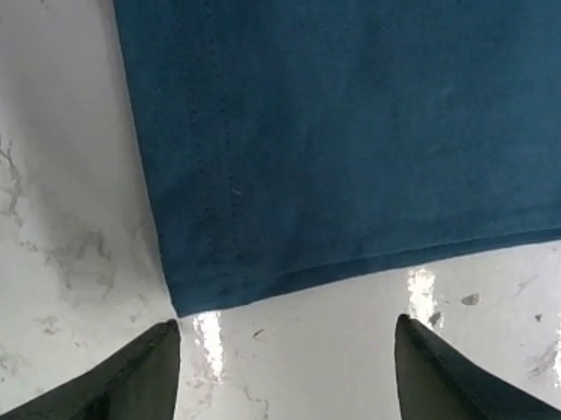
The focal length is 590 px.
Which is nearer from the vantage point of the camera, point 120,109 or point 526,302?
point 120,109

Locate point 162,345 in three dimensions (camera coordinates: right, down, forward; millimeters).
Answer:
(-25, 29, 126)

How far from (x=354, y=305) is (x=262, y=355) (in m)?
0.032

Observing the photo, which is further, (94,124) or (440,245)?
(440,245)

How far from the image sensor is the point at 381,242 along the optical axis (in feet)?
0.515

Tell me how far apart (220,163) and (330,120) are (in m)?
0.027

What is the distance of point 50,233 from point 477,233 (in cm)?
11.1

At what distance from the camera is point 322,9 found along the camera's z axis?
126mm

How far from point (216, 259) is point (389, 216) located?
0.150 feet

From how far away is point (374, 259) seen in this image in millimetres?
159

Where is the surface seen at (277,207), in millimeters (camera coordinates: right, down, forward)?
(-1, 0, 148)

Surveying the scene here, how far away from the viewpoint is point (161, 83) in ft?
0.422

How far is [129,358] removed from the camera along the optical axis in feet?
0.367

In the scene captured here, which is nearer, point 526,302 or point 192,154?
point 192,154

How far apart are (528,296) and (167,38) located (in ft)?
0.432

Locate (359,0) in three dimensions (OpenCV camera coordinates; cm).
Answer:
(1.6, -4.3, 12.6)

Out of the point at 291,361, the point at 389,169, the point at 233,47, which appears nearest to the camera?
the point at 233,47

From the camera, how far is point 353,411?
19.9 centimetres

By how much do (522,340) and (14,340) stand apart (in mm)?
157

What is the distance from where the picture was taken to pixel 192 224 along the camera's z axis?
0.475 feet

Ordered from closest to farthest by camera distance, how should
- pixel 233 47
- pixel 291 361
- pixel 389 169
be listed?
pixel 233 47 < pixel 389 169 < pixel 291 361

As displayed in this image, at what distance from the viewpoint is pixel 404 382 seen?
13.4 cm

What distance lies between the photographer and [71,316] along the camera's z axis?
16.0 centimetres
